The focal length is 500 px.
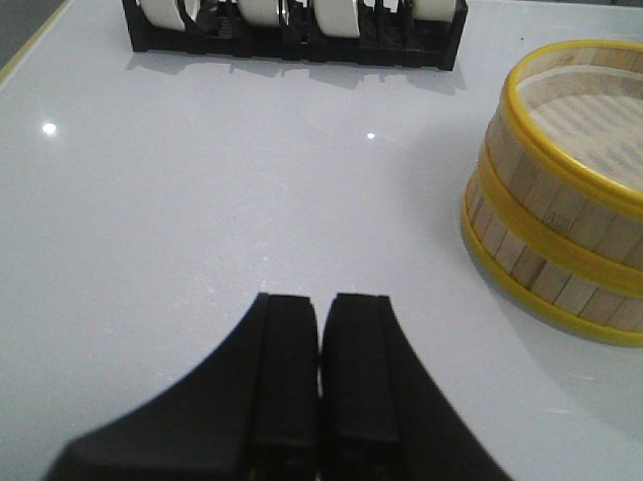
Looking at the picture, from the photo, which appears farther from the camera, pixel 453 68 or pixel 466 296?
pixel 453 68

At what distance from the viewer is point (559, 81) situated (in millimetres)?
395

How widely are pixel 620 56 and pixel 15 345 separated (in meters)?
0.49

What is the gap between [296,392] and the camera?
8.4 cm

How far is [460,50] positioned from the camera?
0.67 m

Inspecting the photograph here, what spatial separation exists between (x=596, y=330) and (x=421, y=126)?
0.909 feet

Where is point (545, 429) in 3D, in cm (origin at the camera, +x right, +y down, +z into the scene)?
(14.4, 12.2, 33.0)

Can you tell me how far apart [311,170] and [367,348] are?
401 mm

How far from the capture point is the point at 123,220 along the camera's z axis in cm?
42.9

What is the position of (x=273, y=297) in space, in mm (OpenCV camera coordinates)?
(-11, 13, 114)

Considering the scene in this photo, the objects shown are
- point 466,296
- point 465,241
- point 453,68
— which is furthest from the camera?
point 453,68

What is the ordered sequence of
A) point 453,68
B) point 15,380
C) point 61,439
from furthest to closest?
point 453,68 → point 15,380 → point 61,439

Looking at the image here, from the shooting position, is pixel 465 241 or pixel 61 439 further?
pixel 465 241

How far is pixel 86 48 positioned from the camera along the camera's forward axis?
0.62 metres

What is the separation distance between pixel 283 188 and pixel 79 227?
17.8cm

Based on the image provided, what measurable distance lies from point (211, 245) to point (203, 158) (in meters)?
0.12

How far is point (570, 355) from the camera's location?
36.6 centimetres

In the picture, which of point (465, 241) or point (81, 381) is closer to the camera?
point (81, 381)

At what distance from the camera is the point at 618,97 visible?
1.342 feet

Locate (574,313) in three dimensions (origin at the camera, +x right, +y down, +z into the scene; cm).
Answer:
(18.4, 5.3, 36.7)

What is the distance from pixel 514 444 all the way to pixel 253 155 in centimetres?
33.5

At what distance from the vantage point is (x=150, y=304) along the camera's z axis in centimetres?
37.5

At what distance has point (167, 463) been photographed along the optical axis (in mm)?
64
